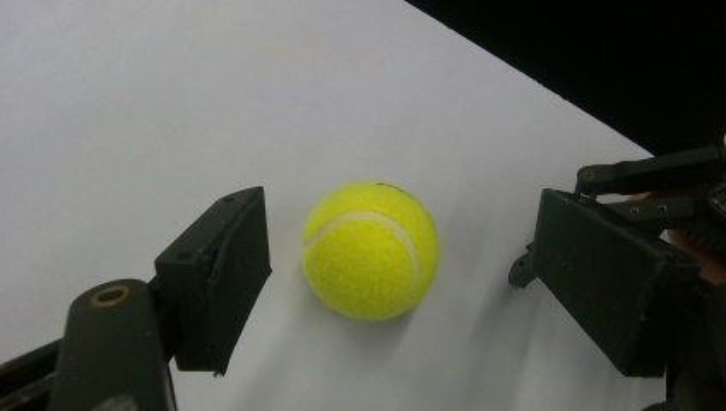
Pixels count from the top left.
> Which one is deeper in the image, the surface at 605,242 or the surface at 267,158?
the surface at 267,158
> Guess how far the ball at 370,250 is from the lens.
15.5cm
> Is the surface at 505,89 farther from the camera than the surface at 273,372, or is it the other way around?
the surface at 505,89
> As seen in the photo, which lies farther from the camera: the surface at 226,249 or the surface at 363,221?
the surface at 363,221
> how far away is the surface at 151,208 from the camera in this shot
19.6cm
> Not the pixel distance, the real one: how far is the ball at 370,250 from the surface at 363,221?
1.3cm
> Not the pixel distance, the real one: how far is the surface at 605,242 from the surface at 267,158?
18.9cm
